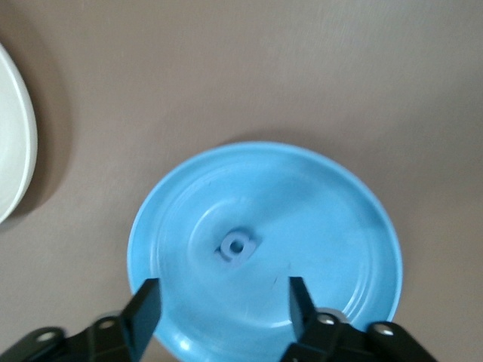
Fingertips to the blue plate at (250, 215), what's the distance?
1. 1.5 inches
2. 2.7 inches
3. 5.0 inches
2
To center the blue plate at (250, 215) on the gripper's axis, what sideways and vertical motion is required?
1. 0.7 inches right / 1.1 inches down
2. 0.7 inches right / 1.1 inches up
2
